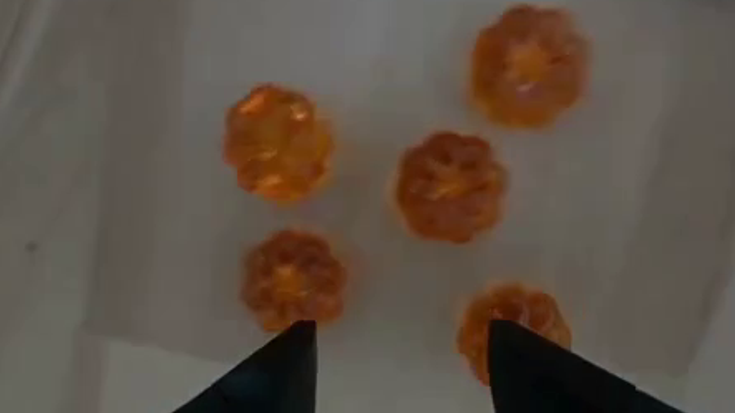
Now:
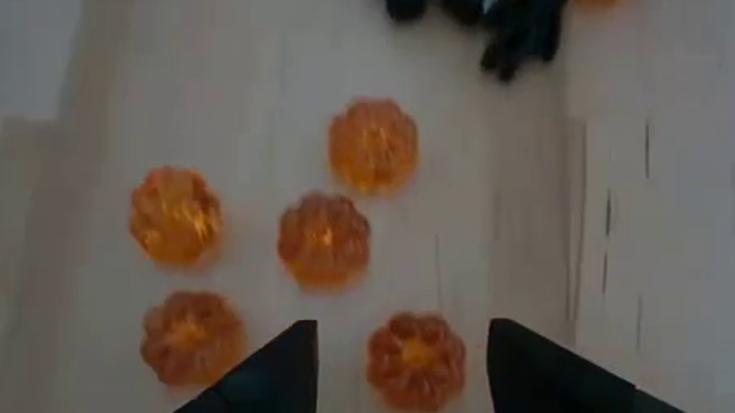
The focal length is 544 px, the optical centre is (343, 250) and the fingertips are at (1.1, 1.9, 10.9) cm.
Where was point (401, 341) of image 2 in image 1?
[502, 316]
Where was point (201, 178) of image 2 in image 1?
[308, 101]
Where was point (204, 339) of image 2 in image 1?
[306, 289]
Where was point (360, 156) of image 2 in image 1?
[508, 89]
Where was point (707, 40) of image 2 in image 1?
out of view
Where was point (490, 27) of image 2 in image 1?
out of view
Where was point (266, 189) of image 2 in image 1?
[384, 113]
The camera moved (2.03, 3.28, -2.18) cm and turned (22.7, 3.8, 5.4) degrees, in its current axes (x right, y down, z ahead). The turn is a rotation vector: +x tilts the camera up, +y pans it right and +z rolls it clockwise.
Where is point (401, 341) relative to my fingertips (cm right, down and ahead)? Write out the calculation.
Match in image 1: (502, 316)
Lens distortion: small
Without the rotation = (502, 316) rotated by (-22.7, -3.8, -5.4) degrees = (499, 539)
Shift in y = 539 - 341 = 198 px
Pixels from centre = 539 - 250 = 289 px
Depth = (focal length * move down - pixels from centre * move ahead) / shift = (544 * 3.28 - 289 * (-2.18)) / 198 = (1784.32 - (-630.02)) / 198 = 2414.34 / 198 = 12.2 cm
Right of the camera = (x - centre x) * depth / focal length = (401 - 343) * 12.2 / 544 = 1.3 cm
Down from the camera = (y - centre y) * depth / focal length = (341 - 250) * 12.2 / 544 = 2.0 cm
Offset = (right, down, depth) - fingertips = (1.3, 2.0, 12.2) - (1.1, 1.9, 10.9) = (0.2, 0.1, 1.3) cm
Between the fingers? maybe
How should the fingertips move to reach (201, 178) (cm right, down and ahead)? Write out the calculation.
Match in image 1: (308, 101)
Lens distortion: small
Without the rotation = (308, 101) rotated by (-22.7, -3.8, -5.4) degrees = (269, 326)
Shift in y = 326 - 178 = 148 px
Pixels from centre = 326 - 250 = 76 px
Depth = (focal length * move down - pixels from centre * move ahead) / shift = (544 * 3.28 - 76 * (-2.18)) / 148 = (1784.32 - (-165.68)) / 148 = 1950 / 148 = 13.2 cm
Right of the camera = (x - centre x) * depth / focal length = (201 - 343) * 13.2 / 544 = -3.4 cm
Down from the camera = (y - centre y) * depth / focal length = (178 - 250) * 13.2 / 544 = -1.7 cm
Offset = (right, down, depth) - fingertips = (-3.4, -1.7, 13.2) - (1.1, 1.9, 10.9) = (-4.5, -3.6, 2.3) cm
Between the fingers? no
